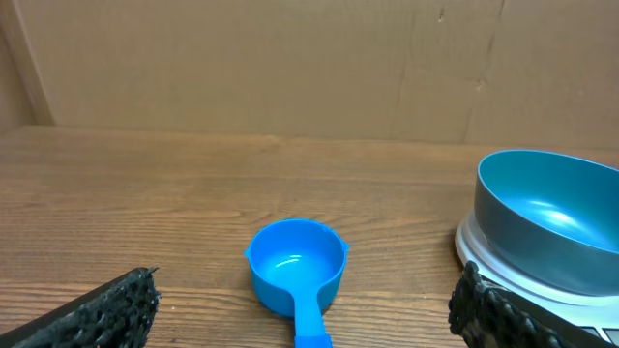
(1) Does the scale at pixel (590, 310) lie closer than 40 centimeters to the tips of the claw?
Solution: yes
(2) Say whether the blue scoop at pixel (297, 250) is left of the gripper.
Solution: yes
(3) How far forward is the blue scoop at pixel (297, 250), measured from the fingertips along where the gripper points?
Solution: 185 millimeters
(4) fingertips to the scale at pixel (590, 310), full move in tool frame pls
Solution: right 235 millimeters, down 145 millimeters, forward 114 millimeters
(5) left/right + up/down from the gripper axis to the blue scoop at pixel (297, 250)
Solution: left 13 millimeters, down 140 millimeters
